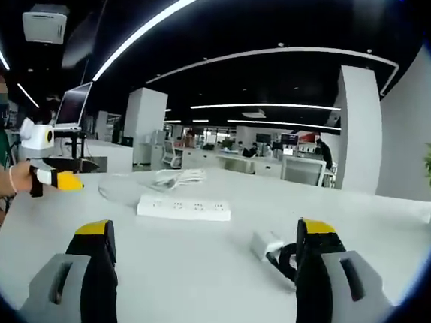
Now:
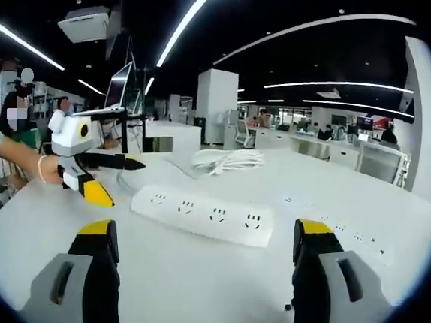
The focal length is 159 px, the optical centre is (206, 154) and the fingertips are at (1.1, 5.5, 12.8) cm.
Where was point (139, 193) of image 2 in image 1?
[140, 200]
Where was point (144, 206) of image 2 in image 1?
[149, 208]
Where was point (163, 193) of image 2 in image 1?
[158, 199]
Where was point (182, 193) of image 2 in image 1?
[170, 199]
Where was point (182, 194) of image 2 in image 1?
[170, 199]
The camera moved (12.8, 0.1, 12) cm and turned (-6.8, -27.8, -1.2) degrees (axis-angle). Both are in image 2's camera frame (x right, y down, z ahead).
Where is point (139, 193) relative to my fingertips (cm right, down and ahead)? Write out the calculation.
In image 1: (140, 200)
Lens distortion: small
Without the rotation = (140, 200) rotated by (6.8, 27.8, 1.2) degrees = (221, 177)
Disparity in x = 221 − 139 = 82 px
Pixels from centre = 221 − 206 = 15 px
Depth = (focal length × move right − pixels from centre × move ahead) / disparity = (159 × 12.8 − 15 × 12) / 82 = (2035.2 − 180) / 82 = 1855.2 / 82 = 22.6 cm
Right of the camera ≈ -10.4 cm
Down from the camera ≈ 6.1 cm
Offset = (right, down, depth) − fingertips = (-10.4, 6.1, 22.6) − (1.1, 5.5, 12.8) = (-11.5, 0.6, 9.8) cm
If I closed now, would that point be between the fingertips? no
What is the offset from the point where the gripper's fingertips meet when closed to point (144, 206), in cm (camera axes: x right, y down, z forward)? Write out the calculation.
In image 1: (149, 208)
Lens distortion: small
Without the rotation = (149, 208) rotated by (6.8, 27.8, 1.2) degrees = (228, 185)
Disparity in x = 228 − 144 = 84 px
Pixels from centre = 228 − 206 = 22 px
Depth = (focal length × move right − pixels from centre × move ahead) / disparity = (159 × 12.8 − 22 × 12) / 84 = (2035.2 − 264) / 84 = 1771.2 / 84 = 21.1 cm
Right of the camera ≈ -9.0 cm
Down from the camera ≈ 7.6 cm
Offset = (right, down, depth) − fingertips = (-9.0, 7.6, 21.1) − (1.1, 5.5, 12.8) = (-10.1, 2.1, 8.3) cm
If I closed now, would that point be between the fingertips? no
